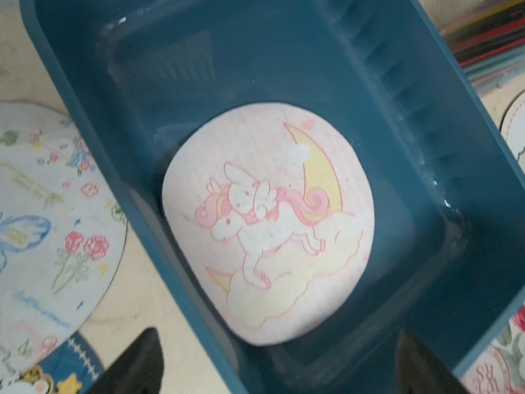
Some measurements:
In this picture, the box @ (483, 141) is left of the gripper or right?
a: left
b: right
b
how much further does the gripper need to advance to be level with the box @ (483, 141)
a: 33.1 centimeters
b: 67.7 centimeters
c: 16.2 centimeters
d: 138.2 centimeters
c
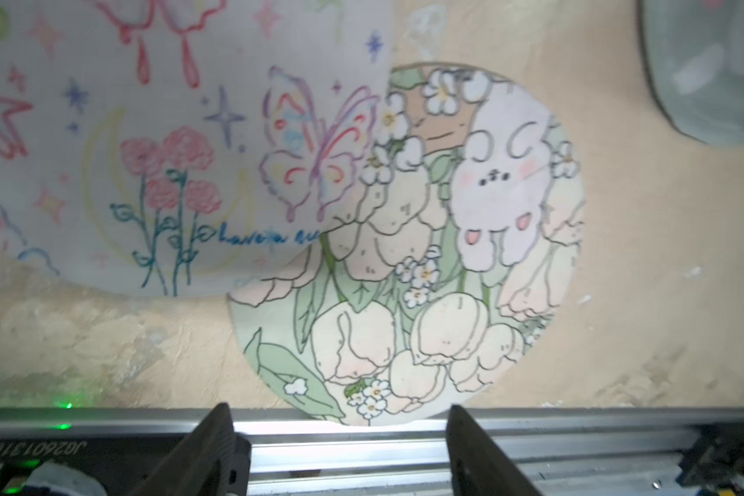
In this picture, the sketched butterfly coaster @ (123, 136) is left of the gripper or right?
a: right
b: left
b
how much further does the gripper need to advance to be level with the sketched butterfly coaster @ (123, 136)
a: 2.2 centimeters
b: 4.6 centimeters
b
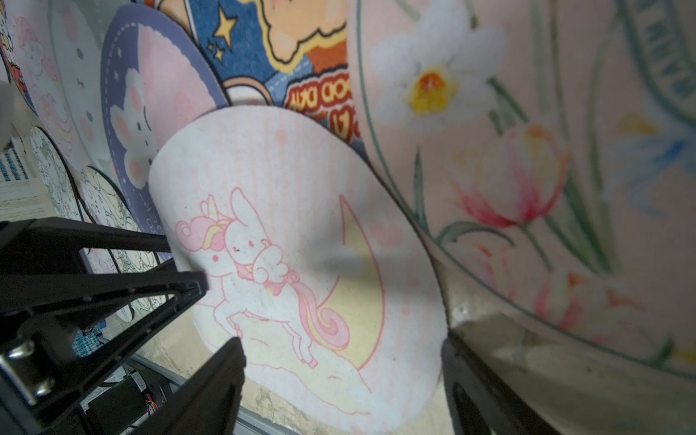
In this picture, the daffodil coaster @ (527, 157) is left of the gripper or right?
a: left
b: right
b
how much further does the gripper need to advance to be level with the blue bear coaster @ (240, 49)
a: 3.2 centimeters
b: 6.3 centimeters
b
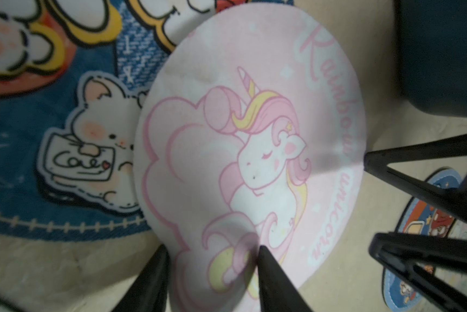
In this picture, the dark blue cartoon coaster @ (22, 169) is left of the gripper or right?
a: left
b: right
a
how much further does the gripper need to advance to be level with the pink unicorn coaster @ (247, 134)
a: 2.6 centimeters
b: 4.3 centimeters
a
